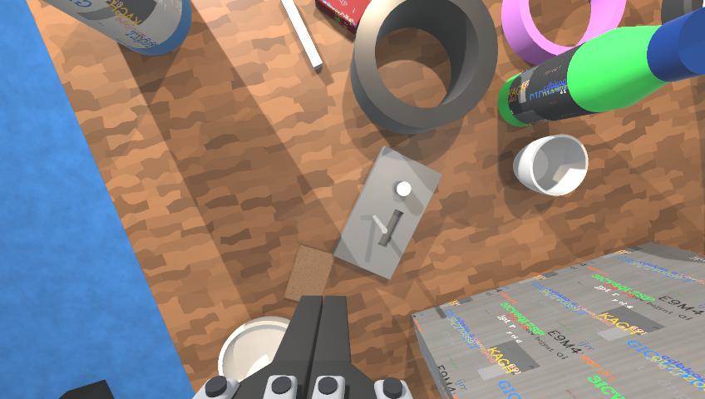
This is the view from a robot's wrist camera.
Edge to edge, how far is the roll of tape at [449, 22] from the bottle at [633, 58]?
3cm

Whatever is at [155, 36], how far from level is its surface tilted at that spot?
90 degrees

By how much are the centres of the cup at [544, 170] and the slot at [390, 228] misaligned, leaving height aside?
15cm

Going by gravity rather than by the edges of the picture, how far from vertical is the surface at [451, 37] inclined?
0 degrees

